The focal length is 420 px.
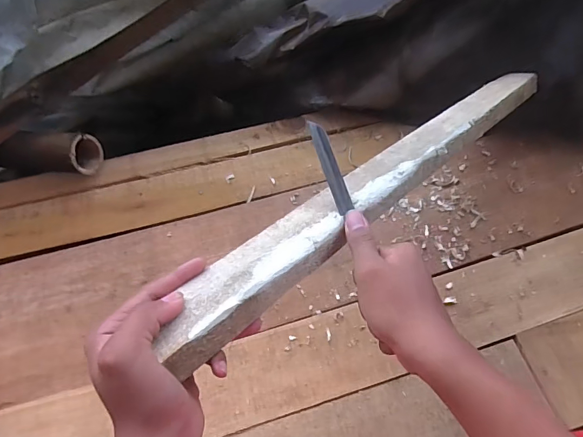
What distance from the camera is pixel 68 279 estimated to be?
24.06 inches

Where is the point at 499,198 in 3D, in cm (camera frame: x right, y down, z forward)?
(32.9, -3.2, 66.4)

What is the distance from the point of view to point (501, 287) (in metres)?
0.596

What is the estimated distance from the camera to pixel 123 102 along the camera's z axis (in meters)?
1.004

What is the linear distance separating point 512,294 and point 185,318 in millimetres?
484

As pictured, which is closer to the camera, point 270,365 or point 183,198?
point 270,365

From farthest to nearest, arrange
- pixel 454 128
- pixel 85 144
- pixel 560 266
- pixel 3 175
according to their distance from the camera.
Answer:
1. pixel 3 175
2. pixel 85 144
3. pixel 560 266
4. pixel 454 128

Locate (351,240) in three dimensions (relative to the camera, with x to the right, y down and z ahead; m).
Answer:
(0.052, 0.019, 0.363)

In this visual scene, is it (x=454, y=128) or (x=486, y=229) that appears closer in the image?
(x=454, y=128)

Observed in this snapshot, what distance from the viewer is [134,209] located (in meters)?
0.680

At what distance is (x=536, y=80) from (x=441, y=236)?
0.926 feet

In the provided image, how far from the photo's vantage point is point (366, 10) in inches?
25.32

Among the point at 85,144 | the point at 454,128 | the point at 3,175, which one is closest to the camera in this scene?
the point at 454,128

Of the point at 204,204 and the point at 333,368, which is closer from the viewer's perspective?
the point at 333,368

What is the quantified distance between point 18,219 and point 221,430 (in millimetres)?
459

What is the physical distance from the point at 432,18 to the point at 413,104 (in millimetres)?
134

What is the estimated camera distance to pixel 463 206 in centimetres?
65.6

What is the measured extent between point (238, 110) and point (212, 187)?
0.428m

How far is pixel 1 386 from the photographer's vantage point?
53.7 cm

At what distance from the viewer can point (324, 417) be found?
1.693 ft

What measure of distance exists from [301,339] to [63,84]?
0.584 m

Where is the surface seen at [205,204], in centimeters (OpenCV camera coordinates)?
(-13.9, -2.2, 68.2)

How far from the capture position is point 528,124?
0.691 meters
